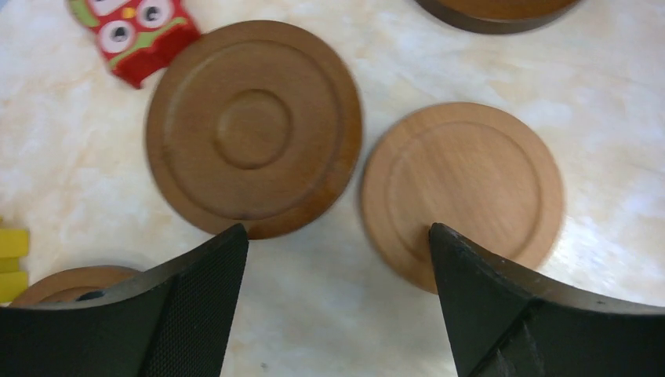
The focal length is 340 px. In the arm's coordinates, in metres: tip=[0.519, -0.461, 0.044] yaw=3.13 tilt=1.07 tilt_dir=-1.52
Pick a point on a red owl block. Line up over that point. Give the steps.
Red owl block: at (144, 29)
Going straight down, the gripper lands at: (341, 234)
Offset right in the image ≈ -0.095 m
Offset up in the image ≈ 0.100 m
Image right, in the arm's axes = (cos(yaw), sin(yaw)) = (cos(3.13), sin(3.13)) = (-1.000, 0.012)
Image up, in the arm's axes = (-sin(yaw), cos(yaw)) = (-0.012, -1.000)
Move = offset right * image right + offset up * image up = -0.095 * (-1.000, 0.012) + 0.100 * (-0.012, -1.000) = (0.094, -0.101) m
Target = tip + move = (0.519, -0.461) + (0.094, -0.101) = (0.613, -0.562) m
Distance to move = sqrt(0.094^2 + (-0.101)^2) = 0.138 m
Already lined up (within 0.02 m)? 0.138 >= 0.02, so no
